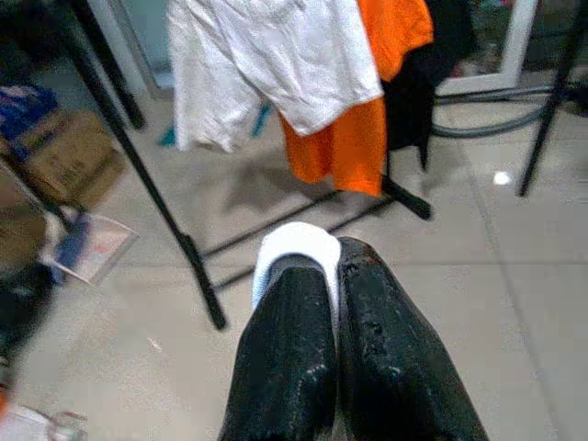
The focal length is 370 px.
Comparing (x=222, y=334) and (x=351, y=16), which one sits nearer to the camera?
(x=351, y=16)

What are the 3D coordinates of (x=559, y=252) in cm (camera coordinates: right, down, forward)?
(67.4, 9.0, 94.3)

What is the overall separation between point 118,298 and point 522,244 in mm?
1119

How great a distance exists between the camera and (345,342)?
0.07 m

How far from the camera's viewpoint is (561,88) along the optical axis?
2.881ft

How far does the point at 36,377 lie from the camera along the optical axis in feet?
3.07

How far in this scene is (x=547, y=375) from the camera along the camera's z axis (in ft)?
2.48

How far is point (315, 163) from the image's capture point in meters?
1.00

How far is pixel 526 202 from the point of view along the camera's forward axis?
3.534 ft

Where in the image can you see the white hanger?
(296, 241)

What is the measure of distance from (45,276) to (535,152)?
1435 millimetres

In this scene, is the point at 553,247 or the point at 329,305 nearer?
the point at 329,305

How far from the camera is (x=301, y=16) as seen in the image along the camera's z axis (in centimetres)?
67.1

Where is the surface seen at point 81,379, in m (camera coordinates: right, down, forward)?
(-0.522, 0.399, 0.907)

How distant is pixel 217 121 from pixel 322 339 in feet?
2.77

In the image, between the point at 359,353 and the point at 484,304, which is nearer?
the point at 359,353

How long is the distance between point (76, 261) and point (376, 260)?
1.34m

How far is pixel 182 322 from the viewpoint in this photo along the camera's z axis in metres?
0.97
